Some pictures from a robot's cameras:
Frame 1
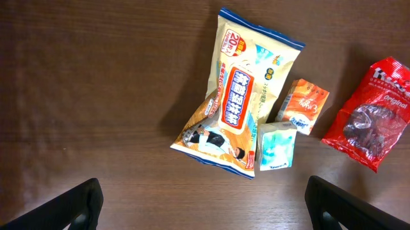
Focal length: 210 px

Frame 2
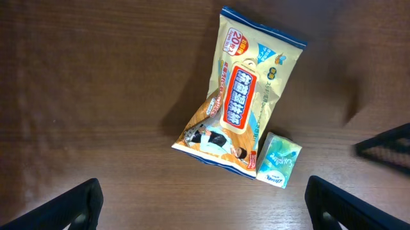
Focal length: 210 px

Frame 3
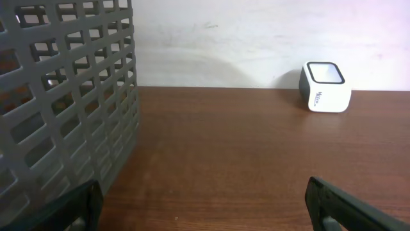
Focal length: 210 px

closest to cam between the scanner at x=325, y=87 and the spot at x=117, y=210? The spot at x=117, y=210.
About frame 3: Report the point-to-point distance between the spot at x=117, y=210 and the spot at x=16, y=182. Approximately 6.3 inches.
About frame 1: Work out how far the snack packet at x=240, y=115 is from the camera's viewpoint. Approximately 12.0 inches.
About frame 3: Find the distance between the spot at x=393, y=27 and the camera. Approximately 20.3 inches.
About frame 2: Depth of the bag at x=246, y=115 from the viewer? Approximately 11.9 inches.
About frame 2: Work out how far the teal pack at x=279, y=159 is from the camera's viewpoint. Approximately 12.5 inches.
